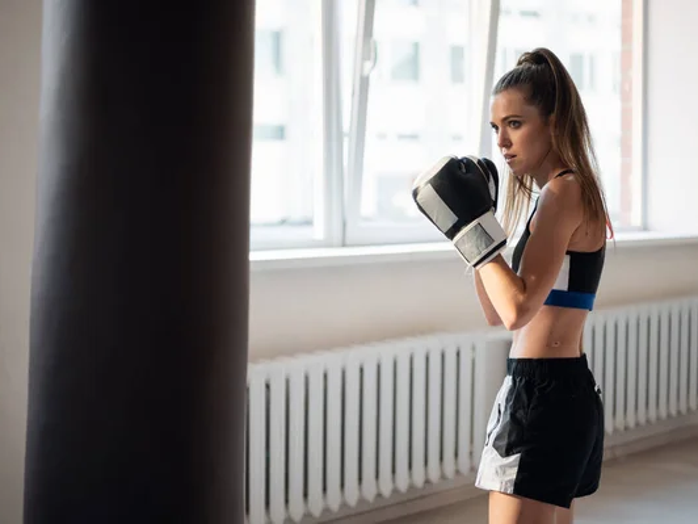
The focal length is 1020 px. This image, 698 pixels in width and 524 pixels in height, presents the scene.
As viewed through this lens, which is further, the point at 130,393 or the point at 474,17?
the point at 474,17

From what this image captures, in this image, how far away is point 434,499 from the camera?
12.3 feet

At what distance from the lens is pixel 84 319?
1450mm

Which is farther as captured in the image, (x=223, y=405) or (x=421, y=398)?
(x=421, y=398)

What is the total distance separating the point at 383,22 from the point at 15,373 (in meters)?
1.91

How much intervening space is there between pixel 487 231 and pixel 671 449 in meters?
2.98

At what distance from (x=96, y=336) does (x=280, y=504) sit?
1.82 metres

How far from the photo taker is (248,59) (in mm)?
1545

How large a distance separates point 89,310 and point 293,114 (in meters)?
2.25

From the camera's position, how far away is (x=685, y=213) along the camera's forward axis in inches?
193

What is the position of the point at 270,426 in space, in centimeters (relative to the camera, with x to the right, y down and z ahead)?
(-24, 50, 310)

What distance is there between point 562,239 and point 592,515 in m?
1.94

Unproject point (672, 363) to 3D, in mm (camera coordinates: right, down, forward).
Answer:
(1455, 455, 4563)

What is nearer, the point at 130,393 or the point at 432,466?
the point at 130,393

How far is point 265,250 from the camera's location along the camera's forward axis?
11.5ft

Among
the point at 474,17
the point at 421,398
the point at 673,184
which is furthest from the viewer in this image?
the point at 673,184

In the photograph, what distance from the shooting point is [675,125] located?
4929mm

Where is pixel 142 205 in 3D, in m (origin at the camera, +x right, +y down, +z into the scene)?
(-0.29, -0.08, 1.43)

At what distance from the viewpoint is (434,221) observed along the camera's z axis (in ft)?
6.72

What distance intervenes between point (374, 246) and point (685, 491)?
153cm

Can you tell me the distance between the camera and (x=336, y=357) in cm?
327

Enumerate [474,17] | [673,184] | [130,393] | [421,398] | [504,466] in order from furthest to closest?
[673,184], [474,17], [421,398], [504,466], [130,393]

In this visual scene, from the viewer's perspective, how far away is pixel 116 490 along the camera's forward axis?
1.45m
